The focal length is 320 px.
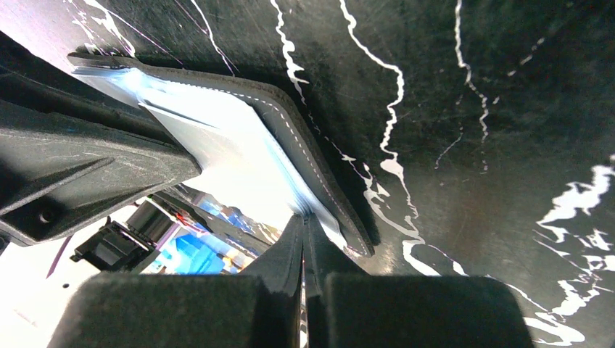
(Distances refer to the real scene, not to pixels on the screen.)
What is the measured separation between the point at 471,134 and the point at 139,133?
0.442 feet

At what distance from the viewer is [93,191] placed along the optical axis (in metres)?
0.14

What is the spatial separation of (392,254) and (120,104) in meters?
0.14

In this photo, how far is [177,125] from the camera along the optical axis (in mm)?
124

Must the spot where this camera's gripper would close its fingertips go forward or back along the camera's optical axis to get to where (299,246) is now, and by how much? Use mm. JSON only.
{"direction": "back", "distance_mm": 50}

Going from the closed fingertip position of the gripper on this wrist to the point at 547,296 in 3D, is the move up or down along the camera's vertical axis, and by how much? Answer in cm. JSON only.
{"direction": "down", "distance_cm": 1.9}

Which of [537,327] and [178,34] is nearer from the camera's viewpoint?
[178,34]

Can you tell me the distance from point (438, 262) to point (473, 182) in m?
0.06

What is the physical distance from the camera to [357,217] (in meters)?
0.12

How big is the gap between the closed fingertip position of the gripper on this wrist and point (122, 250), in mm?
416

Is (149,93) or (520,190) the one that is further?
(149,93)

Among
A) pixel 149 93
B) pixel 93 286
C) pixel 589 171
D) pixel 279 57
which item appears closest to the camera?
pixel 93 286

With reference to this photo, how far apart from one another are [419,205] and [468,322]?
7.0 cm

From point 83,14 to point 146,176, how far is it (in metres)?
0.07

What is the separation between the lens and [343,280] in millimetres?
33

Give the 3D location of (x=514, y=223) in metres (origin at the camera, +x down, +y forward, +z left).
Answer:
(0.012, 0.079, -0.052)

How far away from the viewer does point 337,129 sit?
89 millimetres

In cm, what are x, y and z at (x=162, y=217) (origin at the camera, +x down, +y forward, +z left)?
(6.4, 50.3, 23.3)

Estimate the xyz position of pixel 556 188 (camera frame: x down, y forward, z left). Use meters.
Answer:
(0.002, 0.063, -0.050)

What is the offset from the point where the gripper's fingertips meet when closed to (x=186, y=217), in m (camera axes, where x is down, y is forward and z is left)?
(0.044, 0.349, 0.192)

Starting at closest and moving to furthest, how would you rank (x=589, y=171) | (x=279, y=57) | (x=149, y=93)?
(x=589, y=171), (x=279, y=57), (x=149, y=93)

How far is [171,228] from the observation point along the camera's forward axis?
1.700 feet

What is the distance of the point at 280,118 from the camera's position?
0.08 metres

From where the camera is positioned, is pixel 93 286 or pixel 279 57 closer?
pixel 93 286

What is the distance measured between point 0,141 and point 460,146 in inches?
6.08

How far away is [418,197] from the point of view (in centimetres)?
9.4

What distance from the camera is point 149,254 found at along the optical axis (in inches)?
18.87
